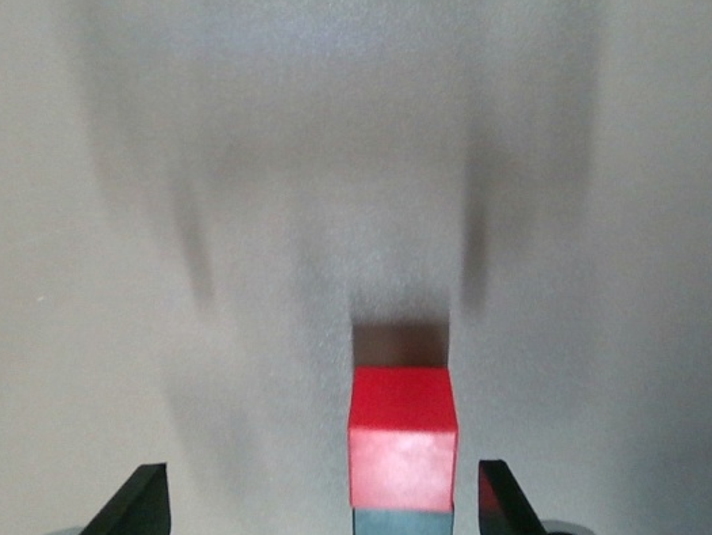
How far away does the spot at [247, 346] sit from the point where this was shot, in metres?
0.195 m
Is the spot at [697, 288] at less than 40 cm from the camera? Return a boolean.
true
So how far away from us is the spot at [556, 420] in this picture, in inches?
8.0 in
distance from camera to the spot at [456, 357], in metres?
0.194 m
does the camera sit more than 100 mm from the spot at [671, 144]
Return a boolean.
true
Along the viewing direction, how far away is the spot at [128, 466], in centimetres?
21.8 cm
